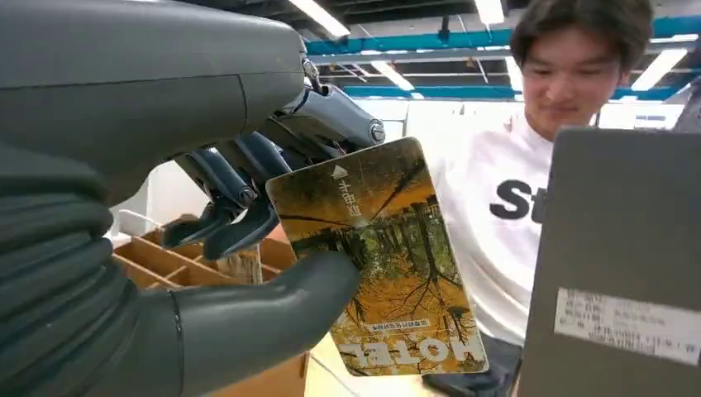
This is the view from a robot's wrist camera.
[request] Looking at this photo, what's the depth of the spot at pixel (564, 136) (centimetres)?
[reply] ~19.0 cm
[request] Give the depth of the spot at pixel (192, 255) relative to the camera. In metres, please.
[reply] ~0.350 m
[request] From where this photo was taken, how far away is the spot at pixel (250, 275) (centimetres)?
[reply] ~28.4 cm
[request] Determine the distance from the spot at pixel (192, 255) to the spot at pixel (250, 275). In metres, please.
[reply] ~0.102 m
